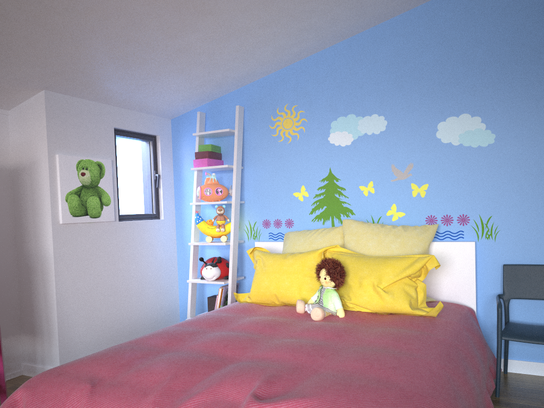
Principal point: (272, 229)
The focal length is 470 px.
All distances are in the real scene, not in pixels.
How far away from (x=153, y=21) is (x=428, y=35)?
5.62ft

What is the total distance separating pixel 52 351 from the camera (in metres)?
3.02

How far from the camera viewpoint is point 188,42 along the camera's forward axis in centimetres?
277

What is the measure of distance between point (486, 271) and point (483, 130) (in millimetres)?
873

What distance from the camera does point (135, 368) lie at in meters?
1.81

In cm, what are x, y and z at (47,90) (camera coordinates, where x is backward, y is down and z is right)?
(-294, -87, -140)

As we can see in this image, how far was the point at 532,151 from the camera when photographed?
2777mm

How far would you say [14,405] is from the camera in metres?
1.74

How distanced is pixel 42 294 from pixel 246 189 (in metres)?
1.62

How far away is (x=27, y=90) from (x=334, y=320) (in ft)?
7.52

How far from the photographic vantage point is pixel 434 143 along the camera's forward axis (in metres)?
3.03

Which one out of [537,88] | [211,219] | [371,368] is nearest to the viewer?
[371,368]

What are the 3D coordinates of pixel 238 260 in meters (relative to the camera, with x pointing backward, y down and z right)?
(-3.76, 0.25, -0.27)

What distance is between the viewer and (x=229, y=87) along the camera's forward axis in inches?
142

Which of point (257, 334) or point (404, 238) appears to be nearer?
point (257, 334)

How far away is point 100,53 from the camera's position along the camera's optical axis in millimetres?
2665

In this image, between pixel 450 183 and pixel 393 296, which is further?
pixel 450 183

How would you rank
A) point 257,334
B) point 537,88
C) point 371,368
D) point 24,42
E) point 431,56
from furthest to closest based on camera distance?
point 431,56
point 537,88
point 24,42
point 257,334
point 371,368

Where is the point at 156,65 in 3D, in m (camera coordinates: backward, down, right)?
(-2.96, -1.04, -0.73)

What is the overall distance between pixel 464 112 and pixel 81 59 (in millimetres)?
2310

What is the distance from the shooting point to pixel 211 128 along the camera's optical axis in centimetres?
381

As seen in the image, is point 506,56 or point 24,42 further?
point 506,56

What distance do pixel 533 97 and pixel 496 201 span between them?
63 centimetres
